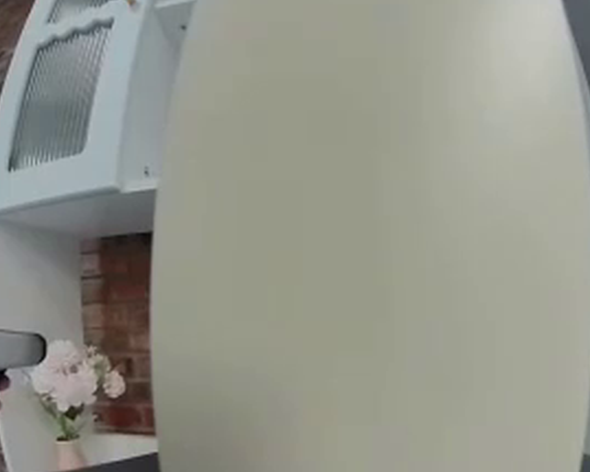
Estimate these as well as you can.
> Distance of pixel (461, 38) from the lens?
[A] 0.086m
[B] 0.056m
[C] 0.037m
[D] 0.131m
B
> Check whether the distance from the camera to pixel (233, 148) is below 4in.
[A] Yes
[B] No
A
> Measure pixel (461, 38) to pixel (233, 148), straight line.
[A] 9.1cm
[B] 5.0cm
B
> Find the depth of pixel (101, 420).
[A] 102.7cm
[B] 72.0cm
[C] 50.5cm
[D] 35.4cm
B
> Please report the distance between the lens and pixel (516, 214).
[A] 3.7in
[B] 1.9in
B
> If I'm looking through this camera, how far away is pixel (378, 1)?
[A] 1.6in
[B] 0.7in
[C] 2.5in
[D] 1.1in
C
